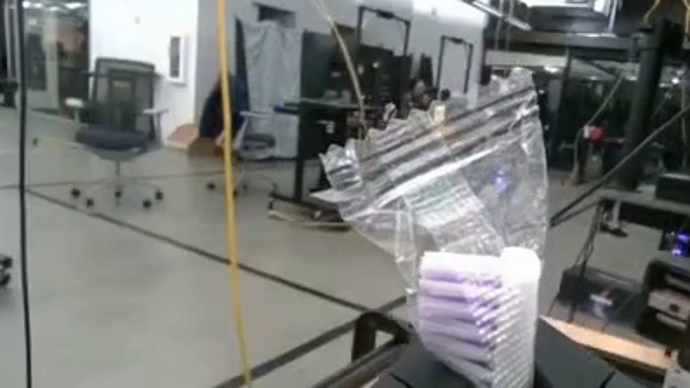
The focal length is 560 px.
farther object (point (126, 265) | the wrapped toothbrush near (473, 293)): point (126, 265)
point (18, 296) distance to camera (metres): 2.86
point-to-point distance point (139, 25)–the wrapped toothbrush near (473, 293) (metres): 6.73
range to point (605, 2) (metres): 5.17
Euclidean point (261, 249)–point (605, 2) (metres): 3.98
